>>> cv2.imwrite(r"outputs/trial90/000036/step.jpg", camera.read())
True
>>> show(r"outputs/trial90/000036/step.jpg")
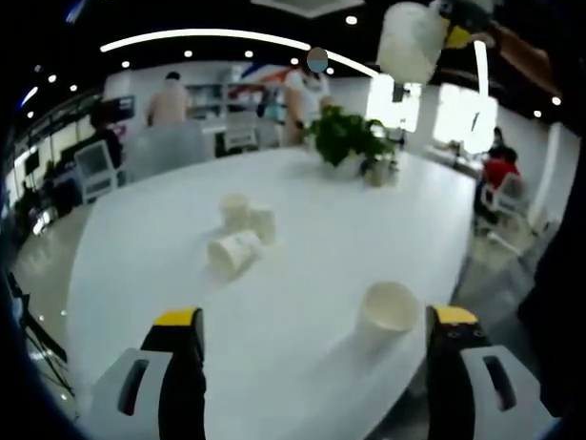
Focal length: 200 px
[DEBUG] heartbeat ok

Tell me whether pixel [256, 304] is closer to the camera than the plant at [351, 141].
yes
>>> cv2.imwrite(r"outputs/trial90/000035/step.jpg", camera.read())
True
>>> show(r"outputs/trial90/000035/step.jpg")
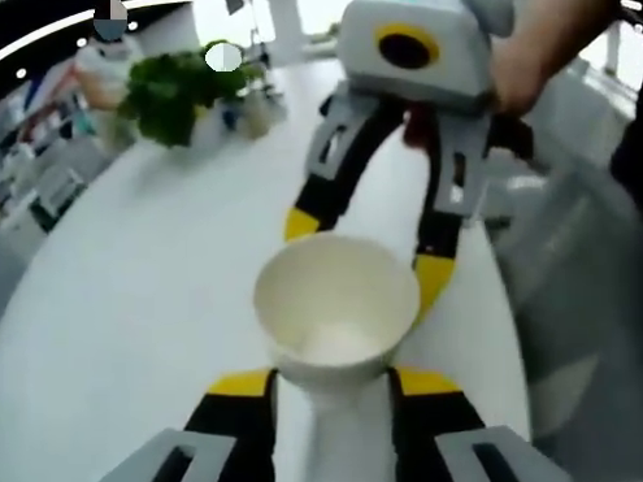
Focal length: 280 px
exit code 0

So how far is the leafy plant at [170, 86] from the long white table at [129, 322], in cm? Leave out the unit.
46.1
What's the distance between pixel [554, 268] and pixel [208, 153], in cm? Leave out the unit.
72.4
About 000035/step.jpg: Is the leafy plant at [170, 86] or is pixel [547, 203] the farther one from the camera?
leafy plant at [170, 86]
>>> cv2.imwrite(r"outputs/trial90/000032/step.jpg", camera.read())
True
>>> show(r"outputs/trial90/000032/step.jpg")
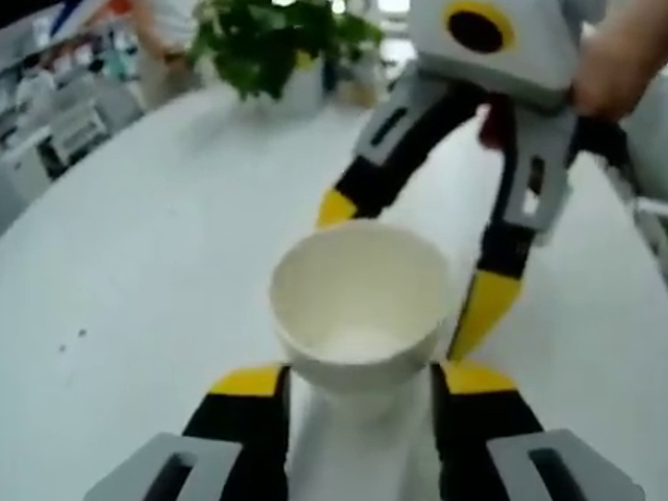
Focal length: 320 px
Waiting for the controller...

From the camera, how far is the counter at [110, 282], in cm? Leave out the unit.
30.1
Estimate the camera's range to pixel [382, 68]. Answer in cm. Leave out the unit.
57.6
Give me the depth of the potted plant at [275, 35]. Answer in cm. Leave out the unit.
43.4
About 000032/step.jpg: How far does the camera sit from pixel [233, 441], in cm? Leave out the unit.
6.6
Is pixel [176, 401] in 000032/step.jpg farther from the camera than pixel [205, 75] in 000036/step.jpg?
no
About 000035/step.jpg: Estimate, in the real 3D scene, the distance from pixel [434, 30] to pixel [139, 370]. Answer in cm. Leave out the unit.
38.7
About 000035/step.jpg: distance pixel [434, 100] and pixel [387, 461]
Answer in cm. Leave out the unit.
25.0
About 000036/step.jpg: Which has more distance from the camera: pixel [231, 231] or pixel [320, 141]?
pixel [320, 141]
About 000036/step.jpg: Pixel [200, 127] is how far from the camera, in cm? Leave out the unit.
97.1
